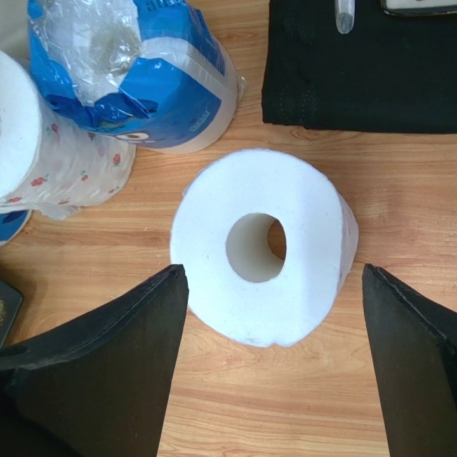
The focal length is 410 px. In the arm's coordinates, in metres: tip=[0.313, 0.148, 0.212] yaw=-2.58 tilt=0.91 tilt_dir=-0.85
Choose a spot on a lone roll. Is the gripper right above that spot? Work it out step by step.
Lone roll: at (302, 210)
Where the gripper would land: (304, 259)
Offset right in the picture ≈ 0.000 m
Offset up in the picture ≈ 0.027 m
Picture right, in the arm's axes = (cos(yaw), sin(yaw)) = (cos(-2.58), sin(-2.58)) = (-0.846, -0.533)
Picture up, in the arm's axes = (-sin(yaw), cos(yaw)) = (0.533, -0.846)
Move = offset right × picture right + offset up × picture up = 0.000 × (-0.846, -0.533) + 0.027 × (0.533, -0.846) = (0.014, -0.023) m
Goal = tip + move = (0.313, 0.148) + (0.014, -0.023) = (0.327, 0.125) m
Length of the move = √(0.014² + (-0.023)²) = 0.027 m
Lined up (within 0.02 m)? 0.027 ≥ 0.02, so no
